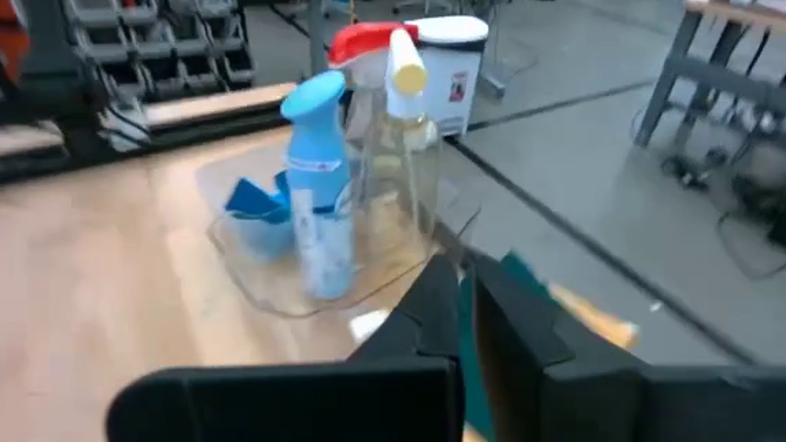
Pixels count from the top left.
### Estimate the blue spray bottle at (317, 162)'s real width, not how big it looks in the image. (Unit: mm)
53 mm

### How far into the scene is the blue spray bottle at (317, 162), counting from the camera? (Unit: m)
0.389 m

